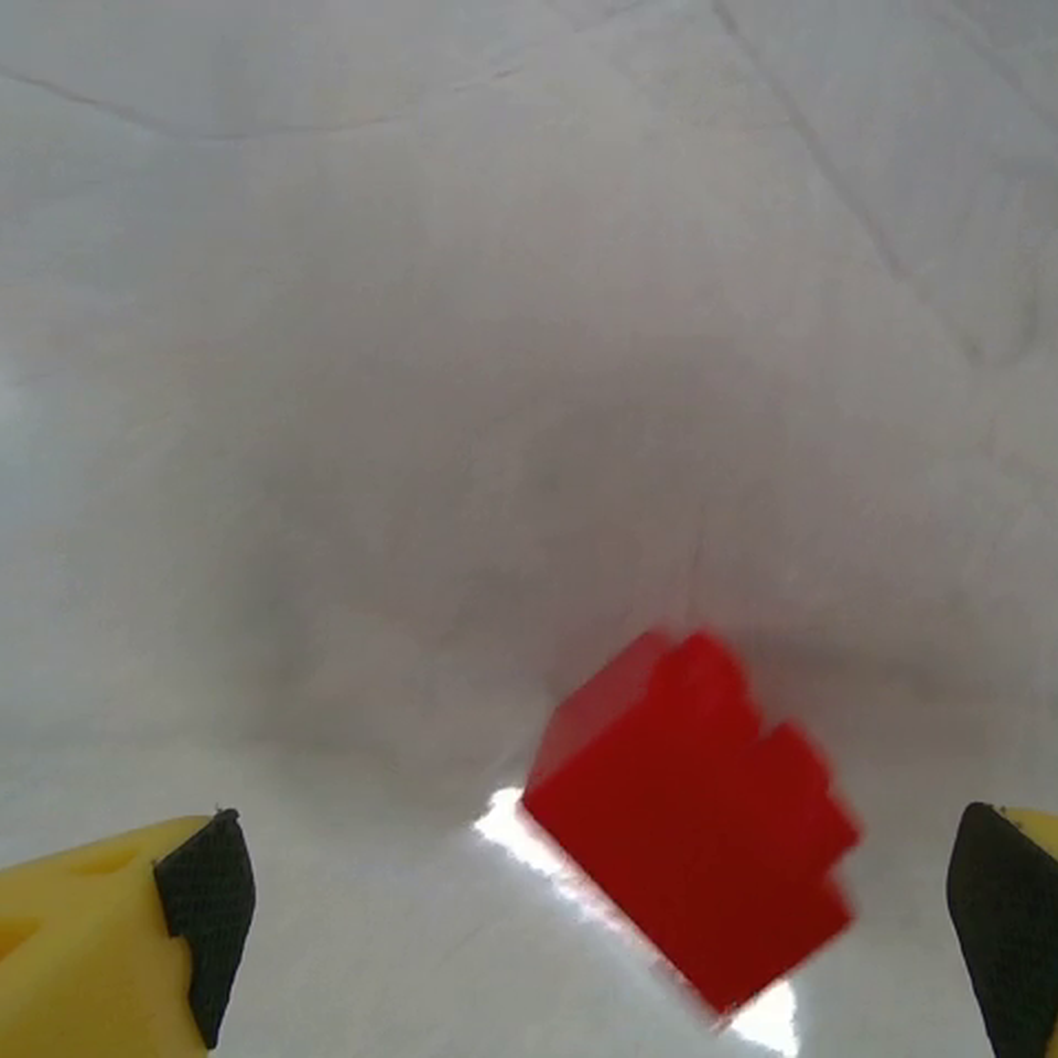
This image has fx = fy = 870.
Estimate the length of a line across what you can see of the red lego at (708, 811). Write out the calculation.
Actual span ≈ 2.8 cm
Endpoints: (611, 896), (800, 731)
Span in pixels = √((800 − 611)² + (896 − 731)²) = 251 px
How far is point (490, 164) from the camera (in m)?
0.11
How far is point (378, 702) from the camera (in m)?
0.12
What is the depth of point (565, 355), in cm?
11.2
